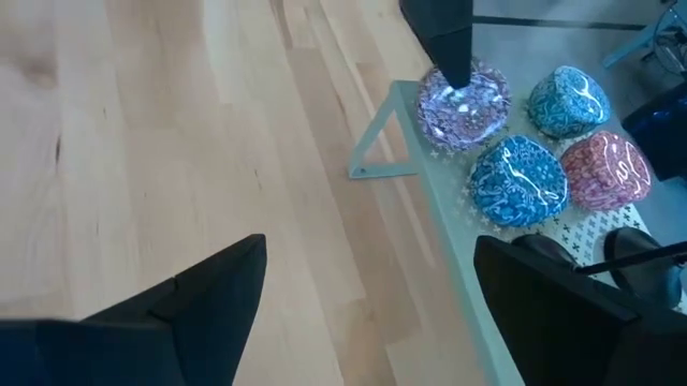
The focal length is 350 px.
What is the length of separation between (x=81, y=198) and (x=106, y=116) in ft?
0.283

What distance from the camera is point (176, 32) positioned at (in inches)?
15.63

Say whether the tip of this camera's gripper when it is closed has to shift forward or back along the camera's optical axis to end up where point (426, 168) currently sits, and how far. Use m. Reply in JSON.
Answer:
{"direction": "forward", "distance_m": 0.149}

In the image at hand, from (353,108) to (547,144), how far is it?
0.725ft

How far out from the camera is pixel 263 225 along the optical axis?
13.28 inches

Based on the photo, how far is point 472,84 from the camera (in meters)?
0.241

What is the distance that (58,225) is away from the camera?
10.99 inches

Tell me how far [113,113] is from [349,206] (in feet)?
0.822

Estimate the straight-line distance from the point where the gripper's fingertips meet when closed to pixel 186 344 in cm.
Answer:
6.2

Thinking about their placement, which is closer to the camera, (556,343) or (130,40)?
(556,343)

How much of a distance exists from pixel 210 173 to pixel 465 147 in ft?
0.774

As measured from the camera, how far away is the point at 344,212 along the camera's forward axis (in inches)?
14.68

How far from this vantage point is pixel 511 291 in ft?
0.286

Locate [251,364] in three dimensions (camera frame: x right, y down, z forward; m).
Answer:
(-0.074, 0.142, 0.285)

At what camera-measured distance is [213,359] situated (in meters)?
0.073

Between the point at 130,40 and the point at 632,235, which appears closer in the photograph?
the point at 632,235

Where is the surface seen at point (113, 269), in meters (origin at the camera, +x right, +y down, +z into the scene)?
(-0.185, 0.064, 0.280)

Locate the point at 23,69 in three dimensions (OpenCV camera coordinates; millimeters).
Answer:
(-297, -114, 322)

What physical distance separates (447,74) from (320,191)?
0.621ft

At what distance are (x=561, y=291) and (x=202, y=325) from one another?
72 millimetres

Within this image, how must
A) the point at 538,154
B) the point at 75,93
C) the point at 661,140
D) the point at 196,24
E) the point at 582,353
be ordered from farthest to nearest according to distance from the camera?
the point at 661,140 > the point at 196,24 > the point at 75,93 > the point at 538,154 > the point at 582,353

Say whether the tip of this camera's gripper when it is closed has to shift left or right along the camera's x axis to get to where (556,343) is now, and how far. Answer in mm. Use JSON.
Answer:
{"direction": "right", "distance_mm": 35}

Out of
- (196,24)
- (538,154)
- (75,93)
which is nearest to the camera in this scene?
(538,154)

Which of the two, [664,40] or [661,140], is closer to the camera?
[661,140]

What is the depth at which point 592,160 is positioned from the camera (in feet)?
0.898

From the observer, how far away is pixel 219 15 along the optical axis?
1.406 feet

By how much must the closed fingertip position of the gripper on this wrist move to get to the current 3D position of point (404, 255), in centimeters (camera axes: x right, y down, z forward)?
(5.7, 5.1, 26.7)
